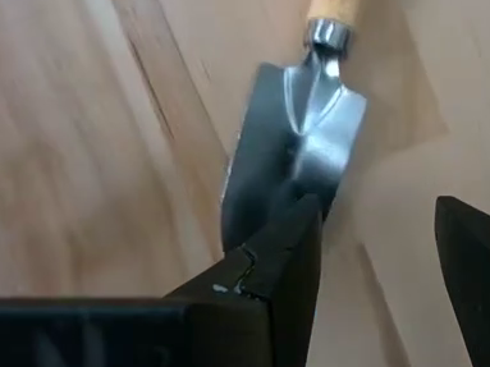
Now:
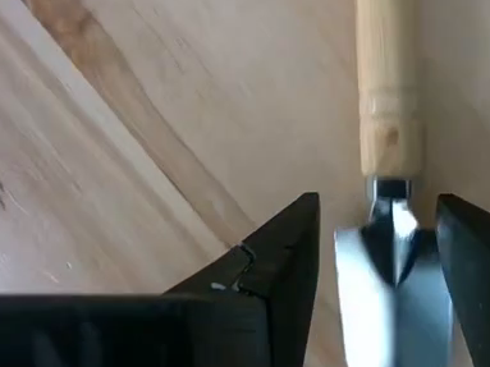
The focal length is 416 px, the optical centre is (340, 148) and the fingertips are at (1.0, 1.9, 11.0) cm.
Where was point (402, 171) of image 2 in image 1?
[349, 21]
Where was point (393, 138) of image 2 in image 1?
out of view
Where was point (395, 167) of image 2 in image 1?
[344, 15]
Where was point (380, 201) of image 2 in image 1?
[314, 52]
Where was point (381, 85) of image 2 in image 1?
out of view
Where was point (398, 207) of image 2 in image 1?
[328, 67]
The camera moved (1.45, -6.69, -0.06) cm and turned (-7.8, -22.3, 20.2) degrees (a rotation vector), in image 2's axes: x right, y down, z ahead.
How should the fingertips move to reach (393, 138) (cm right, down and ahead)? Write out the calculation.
Match in image 1: out of view, so can't triangulate
Depth ≈ 12.2 cm
Right of the camera = (x - centre x) * depth / focal length = (393 - 340) * 12.2 / 416 = 1.6 cm
Down from the camera = (y - centre y) * depth / focal length = (138 - 148) * 12.2 / 416 = -0.3 cm
Offset = (right, down, depth) - fingertips = (1.6, -0.3, 12.2) - (1.0, 1.9, 11.0) = (0.6, -2.2, 1.2) cm
Between the fingers? no
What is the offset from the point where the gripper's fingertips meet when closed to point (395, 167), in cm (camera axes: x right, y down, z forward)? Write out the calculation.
Match in image 1: (344, 15)
Lens distortion: small
Corrected for the turn = (344, 15) rotated by (7.8, 22.3, -20.2) degrees = (452, -83)
Disparity in y = -83 - 167 = -250 px
Pixels from centre = -83 - 148 = -231 px
Depth = (focal length * move down - pixels from centre * move ahead) / disparity = (416 * (-6.69) - (-231) * (-0.06)) / (-250) = (-2783.04 - 13.86) / (-250) = -2796.9 / (-250) = 11.2 cm
Right of the camera = (x - centre x) * depth / focal length = (395 - 340) * 11.2 / 416 = 1.5 cm
Down from the camera = (y - centre y) * depth / focal length = (167 - 148) * 11.2 / 416 = 0.5 cm
Offset = (right, down, depth) - fingertips = (1.5, 0.5, 11.2) - (1.0, 1.9, 11.0) = (0.5, -1.4, 0.2) cm
Between the fingers? maybe
